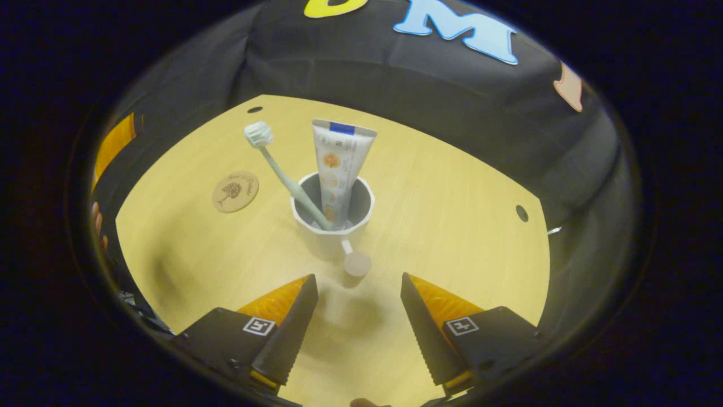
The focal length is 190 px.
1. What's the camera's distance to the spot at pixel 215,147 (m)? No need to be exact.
0.32 metres
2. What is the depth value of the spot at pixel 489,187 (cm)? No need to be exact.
37 centimetres
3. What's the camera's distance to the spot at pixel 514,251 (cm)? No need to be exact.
26 centimetres
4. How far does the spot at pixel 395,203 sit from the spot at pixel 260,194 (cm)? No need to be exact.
23 centimetres
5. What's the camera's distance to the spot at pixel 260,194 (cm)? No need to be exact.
27 centimetres
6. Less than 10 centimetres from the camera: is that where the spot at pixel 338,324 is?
no
